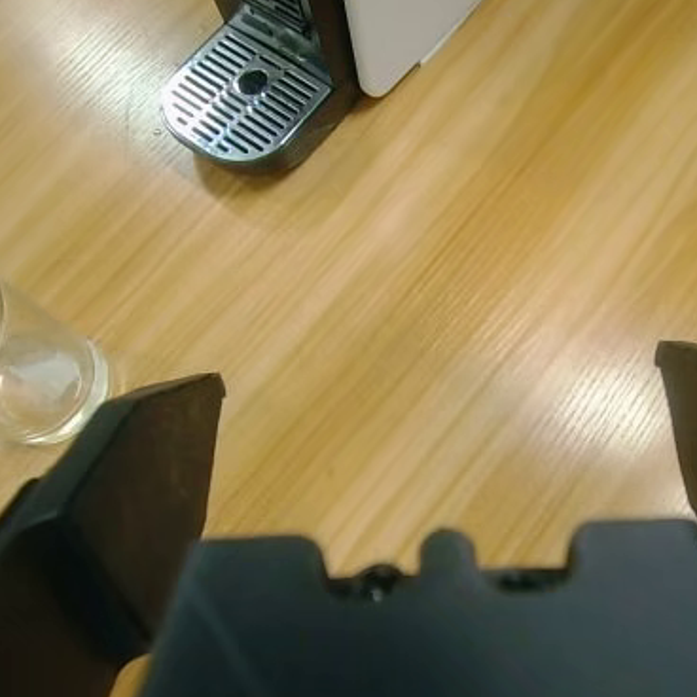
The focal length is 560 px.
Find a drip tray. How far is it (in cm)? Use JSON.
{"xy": [237, 101], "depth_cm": 32.0}
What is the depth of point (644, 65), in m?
0.355
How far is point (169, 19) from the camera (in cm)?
36.7
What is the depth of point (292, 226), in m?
0.330
